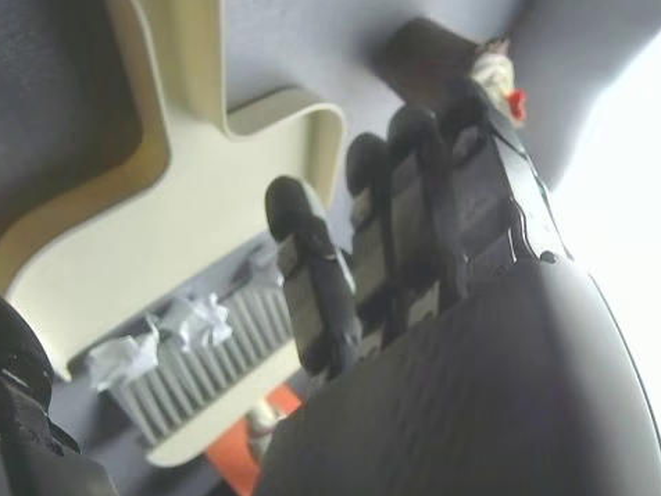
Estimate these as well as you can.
Does the spot at 599,88 lie beyond 20 in of the camera? (yes/no)
Answer: no
dist the spot at 60,50 to the spot at 236,325? Round it. Reply in plain English.
Answer: They're about 8 in apart.
Compute the depth of the spot at 236,325 in camera coordinates. Round it. Reply in plain English.
Answer: I'd say 13 in.
What depth would a depth sensor at the camera report for the spot at 218,278? Round it. Reply in plain English.
Answer: The camera is 12 in from the spot at 218,278.
Please determine how far apart the spot at 17,81 and the spot at 647,9 are. Round it. Reply in plain English.
Answer: approx 14 in
Could you estimate how much farther the spot at 647,9 is from the camera than the spot at 17,81? Round it. Reply in plain English.
Answer: The spot at 647,9 is farther by 6 in.
What is the distance between the spot at 218,278 and the spot at 96,409, measured point to point? Round it. Reply in plain English.
Answer: It comes to 4 in.
